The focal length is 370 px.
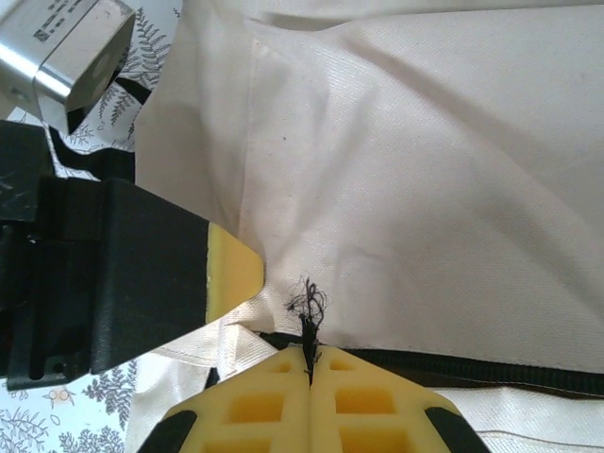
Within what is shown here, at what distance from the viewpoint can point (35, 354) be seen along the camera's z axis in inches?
4.10

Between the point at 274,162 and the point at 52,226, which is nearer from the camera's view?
the point at 52,226

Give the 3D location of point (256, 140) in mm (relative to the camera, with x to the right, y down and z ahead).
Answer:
(-25, -44, 190)

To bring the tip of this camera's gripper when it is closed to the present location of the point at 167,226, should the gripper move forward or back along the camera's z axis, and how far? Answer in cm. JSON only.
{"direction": "forward", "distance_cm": 2.9}

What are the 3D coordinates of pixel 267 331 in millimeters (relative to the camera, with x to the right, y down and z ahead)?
(-18, 50, 176)

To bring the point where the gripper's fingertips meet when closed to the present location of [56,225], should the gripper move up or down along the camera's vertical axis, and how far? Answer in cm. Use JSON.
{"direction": "up", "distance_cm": 3.6}

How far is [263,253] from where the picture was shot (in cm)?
18.2

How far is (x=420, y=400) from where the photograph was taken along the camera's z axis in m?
0.064

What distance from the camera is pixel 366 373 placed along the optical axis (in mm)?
75

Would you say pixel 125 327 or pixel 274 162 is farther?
pixel 274 162

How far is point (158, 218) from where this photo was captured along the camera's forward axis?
12.0cm

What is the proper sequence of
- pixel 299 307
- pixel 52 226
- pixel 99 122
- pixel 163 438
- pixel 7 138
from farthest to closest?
pixel 99 122 > pixel 299 307 > pixel 52 226 > pixel 7 138 > pixel 163 438

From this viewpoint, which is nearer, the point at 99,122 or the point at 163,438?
the point at 163,438

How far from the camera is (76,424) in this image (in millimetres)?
251

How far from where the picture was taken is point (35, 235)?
0.101m

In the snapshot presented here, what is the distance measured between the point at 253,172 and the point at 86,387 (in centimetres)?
19.8

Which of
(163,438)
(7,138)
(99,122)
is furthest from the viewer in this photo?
(99,122)

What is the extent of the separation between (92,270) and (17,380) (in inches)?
1.36

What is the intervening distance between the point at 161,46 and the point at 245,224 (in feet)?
0.573

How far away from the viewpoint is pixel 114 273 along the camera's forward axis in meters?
0.110

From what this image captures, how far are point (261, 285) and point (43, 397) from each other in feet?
0.683

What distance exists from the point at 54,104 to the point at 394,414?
13.7 centimetres

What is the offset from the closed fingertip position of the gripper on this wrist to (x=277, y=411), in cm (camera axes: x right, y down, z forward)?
(-0.6, 0.0, -2.3)

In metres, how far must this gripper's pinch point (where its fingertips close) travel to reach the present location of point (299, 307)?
0.081

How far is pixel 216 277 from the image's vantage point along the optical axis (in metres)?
0.130

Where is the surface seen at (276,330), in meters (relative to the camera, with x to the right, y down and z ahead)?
(-0.014, 0.050, 0.175)
